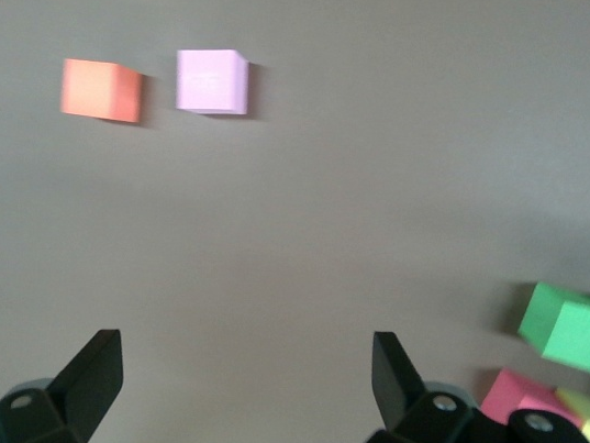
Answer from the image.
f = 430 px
Do you need to move left to be aligned with the green block at (574, 330)?
No.
Whether the red block at (102, 90) is to the gripper's right.
No.
wrist camera vertical offset from the tool axis to the red block at (102, 90)
Up by 15.1 cm.
If the end effector travels 20 cm straight along where it's pointed, does it stop short of the green block at (574, 330)?
Yes.
Does the TCP fall short of the red block at (102, 90) after 55 cm along its heading?
No.
